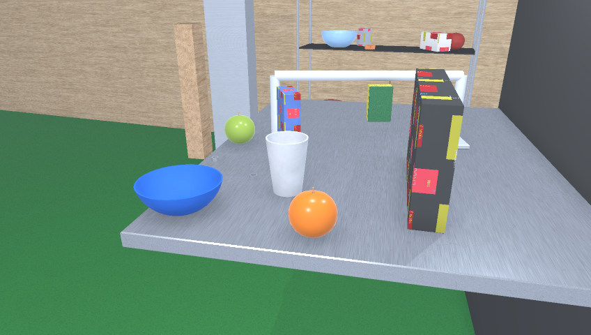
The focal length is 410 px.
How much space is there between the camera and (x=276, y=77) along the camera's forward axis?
1042mm

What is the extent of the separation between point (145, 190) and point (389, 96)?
62.3cm

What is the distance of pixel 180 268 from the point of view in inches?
72.98

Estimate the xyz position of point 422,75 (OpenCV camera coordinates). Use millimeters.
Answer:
(249, -180, 807)

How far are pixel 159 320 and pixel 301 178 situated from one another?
3.551 feet

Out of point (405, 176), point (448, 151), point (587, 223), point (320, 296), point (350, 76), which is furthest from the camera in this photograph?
point (320, 296)

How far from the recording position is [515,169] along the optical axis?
91.4cm

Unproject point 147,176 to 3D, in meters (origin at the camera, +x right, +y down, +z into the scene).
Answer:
(-0.275, 0.016, 0.765)

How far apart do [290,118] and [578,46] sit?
61.4cm

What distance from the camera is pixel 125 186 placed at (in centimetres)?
265.5

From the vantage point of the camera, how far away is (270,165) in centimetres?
78.1

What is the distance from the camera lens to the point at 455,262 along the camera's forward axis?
1.952 ft

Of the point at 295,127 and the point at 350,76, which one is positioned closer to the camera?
the point at 295,127

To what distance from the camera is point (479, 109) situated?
1.397 metres

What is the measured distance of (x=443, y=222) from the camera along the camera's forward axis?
0.660m

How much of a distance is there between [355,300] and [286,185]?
103.9 cm

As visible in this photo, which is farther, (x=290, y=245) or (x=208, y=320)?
(x=208, y=320)
